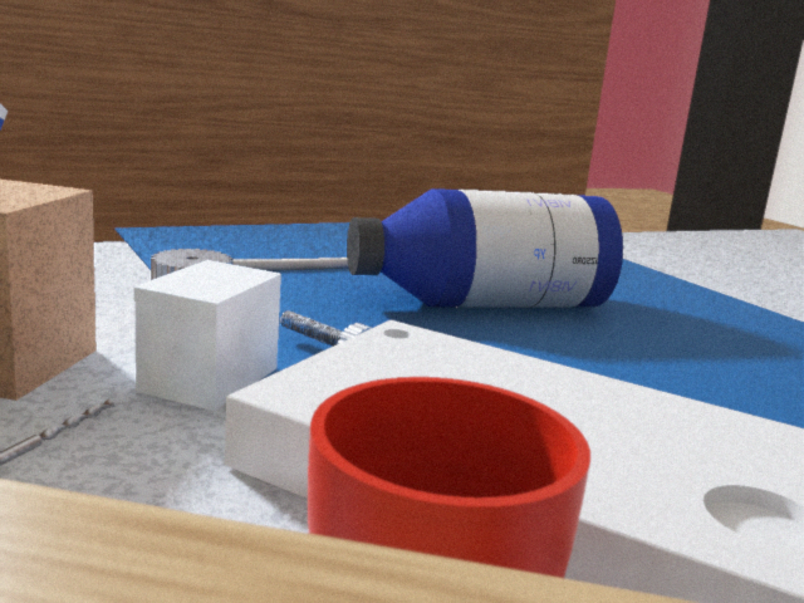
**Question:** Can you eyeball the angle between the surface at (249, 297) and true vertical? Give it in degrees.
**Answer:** 1 degree

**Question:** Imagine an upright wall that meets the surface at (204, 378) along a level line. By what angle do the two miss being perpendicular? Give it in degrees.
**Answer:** 90 degrees

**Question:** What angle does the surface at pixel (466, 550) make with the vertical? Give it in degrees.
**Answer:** 1 degree

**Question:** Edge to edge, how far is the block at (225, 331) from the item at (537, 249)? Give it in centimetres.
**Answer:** 8.7cm

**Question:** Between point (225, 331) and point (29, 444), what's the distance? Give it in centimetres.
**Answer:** 7.2cm

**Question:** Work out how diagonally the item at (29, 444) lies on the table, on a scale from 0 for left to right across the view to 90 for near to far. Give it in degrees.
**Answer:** 68 degrees

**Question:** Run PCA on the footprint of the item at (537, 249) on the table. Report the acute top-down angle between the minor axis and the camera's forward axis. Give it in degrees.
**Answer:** 16 degrees

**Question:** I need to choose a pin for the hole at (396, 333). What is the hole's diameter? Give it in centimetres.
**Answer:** 1.1cm

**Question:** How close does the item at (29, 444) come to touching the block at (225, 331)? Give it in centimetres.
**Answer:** 1.4cm

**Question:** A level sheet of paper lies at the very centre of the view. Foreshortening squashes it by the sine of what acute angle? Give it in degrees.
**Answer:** 17 degrees

